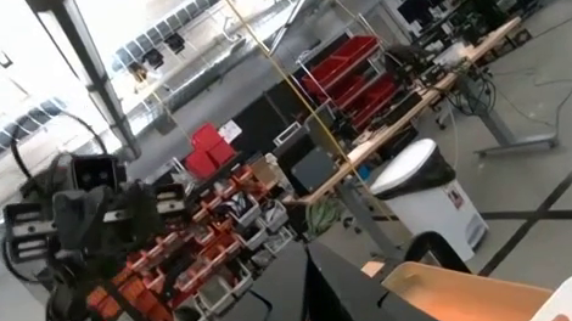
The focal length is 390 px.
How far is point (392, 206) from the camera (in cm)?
214.9
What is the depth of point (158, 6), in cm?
364.7
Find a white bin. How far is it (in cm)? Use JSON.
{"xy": [418, 187], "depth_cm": 201.8}
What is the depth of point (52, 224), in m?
0.384
